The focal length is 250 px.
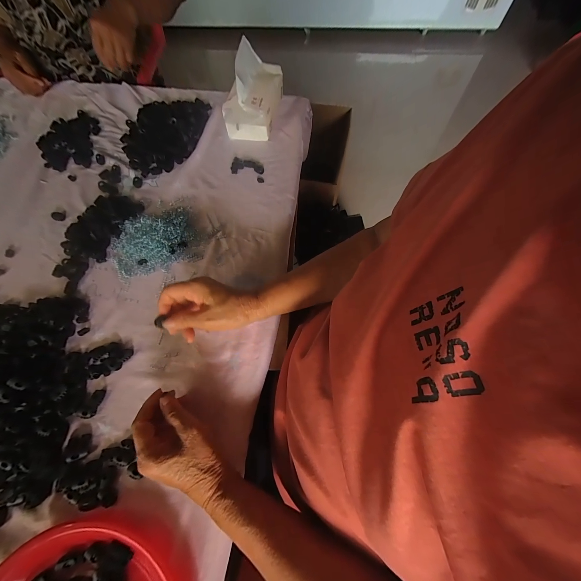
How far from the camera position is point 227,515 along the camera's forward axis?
257 millimetres

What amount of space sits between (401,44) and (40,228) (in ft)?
6.60

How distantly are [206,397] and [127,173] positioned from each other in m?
0.47

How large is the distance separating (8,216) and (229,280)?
1.507 ft

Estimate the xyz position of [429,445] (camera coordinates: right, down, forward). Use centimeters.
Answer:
(8.5, 9.5, 15.1)

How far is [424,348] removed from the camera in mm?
179

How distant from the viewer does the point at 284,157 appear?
509mm

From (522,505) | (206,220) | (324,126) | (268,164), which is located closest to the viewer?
(522,505)

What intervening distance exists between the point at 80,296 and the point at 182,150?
0.34 m

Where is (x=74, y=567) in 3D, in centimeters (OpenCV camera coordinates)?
(-24.7, 31.6, 28.3)

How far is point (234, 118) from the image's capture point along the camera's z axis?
0.49m

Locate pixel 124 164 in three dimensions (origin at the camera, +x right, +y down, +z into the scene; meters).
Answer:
(-0.347, -0.264, 0.517)

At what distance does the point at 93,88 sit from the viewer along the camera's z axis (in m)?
0.61

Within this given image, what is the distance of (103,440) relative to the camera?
1.097 ft

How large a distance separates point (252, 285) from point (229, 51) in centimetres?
192.0

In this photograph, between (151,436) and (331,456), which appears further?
(151,436)

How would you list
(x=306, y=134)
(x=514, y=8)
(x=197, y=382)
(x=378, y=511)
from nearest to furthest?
1. (x=378, y=511)
2. (x=197, y=382)
3. (x=306, y=134)
4. (x=514, y=8)

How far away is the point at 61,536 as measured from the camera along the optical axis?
0.930 feet

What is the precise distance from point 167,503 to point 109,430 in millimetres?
124

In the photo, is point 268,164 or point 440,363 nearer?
point 440,363

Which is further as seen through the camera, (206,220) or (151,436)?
(206,220)

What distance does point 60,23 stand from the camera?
22.42 inches

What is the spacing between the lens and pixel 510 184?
16.0 centimetres
